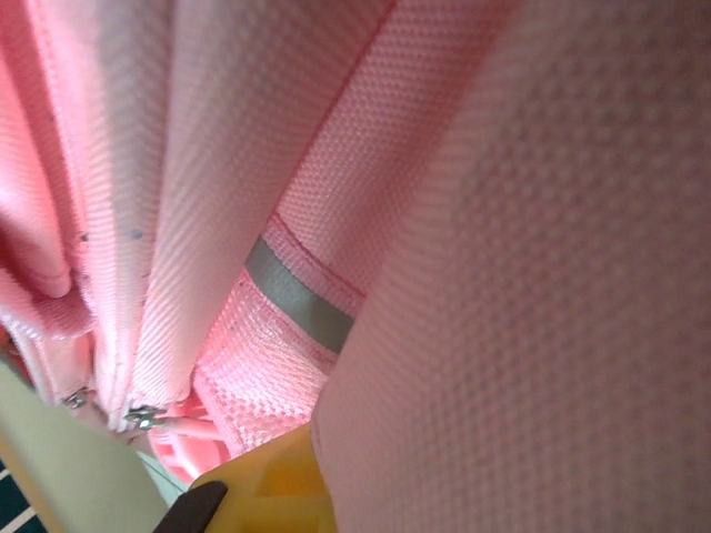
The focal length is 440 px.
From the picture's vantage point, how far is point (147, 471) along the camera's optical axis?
55.7 centimetres

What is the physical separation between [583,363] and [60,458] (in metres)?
0.630

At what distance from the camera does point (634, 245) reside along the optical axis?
0.044 meters

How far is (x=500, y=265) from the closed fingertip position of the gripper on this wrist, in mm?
57

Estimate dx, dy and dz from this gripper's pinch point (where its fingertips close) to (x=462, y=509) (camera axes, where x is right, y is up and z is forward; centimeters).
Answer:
(1.2, 0.4, -3.8)

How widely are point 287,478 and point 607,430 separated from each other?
4.6 cm

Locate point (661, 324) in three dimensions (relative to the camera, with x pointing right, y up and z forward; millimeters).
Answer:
(31, -5, 44)

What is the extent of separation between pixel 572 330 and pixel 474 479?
0.023 m

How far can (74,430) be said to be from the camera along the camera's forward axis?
51.8cm

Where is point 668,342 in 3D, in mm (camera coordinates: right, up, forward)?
(32, -7, 44)

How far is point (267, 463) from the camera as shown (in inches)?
2.68

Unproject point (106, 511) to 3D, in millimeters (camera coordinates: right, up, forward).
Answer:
(-306, -295, 534)

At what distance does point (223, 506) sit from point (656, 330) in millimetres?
55

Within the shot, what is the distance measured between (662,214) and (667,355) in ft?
0.047

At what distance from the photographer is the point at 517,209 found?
0.049m

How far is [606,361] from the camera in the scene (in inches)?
1.80

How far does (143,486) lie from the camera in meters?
0.556

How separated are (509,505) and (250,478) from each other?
3.6 centimetres

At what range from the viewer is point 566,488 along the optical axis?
0.050m

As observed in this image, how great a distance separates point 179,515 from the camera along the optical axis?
0.180ft
